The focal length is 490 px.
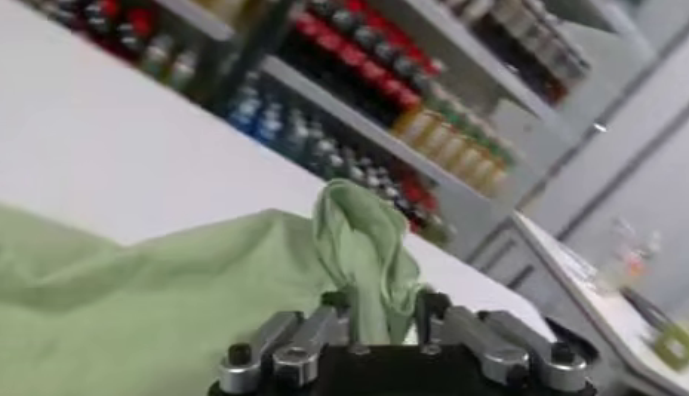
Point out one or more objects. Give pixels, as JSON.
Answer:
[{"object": "shirt", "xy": [363, 251]}]

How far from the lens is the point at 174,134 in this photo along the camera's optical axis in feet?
1.522

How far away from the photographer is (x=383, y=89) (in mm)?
1346

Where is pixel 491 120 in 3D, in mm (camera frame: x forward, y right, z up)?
(1742, 533, 279)

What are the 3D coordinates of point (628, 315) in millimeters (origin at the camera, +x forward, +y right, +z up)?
(1332, 789, -324)

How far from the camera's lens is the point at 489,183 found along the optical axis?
5.212 ft

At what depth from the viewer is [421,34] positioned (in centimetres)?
156.3

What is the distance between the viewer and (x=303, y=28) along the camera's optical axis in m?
1.210

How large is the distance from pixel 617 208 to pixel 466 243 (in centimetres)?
147.7

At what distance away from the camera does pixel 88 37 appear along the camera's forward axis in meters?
1.105

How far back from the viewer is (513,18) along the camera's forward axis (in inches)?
52.80

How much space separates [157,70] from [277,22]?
0.328 m

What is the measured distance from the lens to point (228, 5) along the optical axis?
1.143m

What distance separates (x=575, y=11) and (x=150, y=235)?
163.0 centimetres

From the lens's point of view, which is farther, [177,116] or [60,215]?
[177,116]

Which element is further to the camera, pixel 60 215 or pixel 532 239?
pixel 532 239
